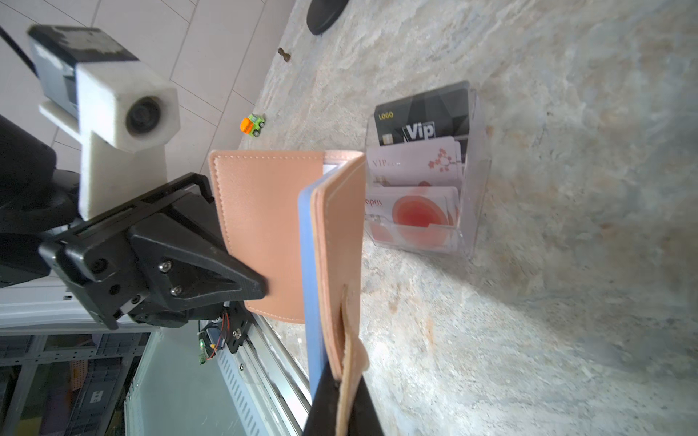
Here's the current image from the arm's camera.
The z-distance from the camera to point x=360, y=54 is 15.5 in.
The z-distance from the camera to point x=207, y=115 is 25.4 in.
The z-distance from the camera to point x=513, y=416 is 7.1 in.
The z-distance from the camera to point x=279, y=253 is 6.0 in.
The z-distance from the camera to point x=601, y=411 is 6.1 in.
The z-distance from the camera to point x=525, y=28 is 9.3 in.
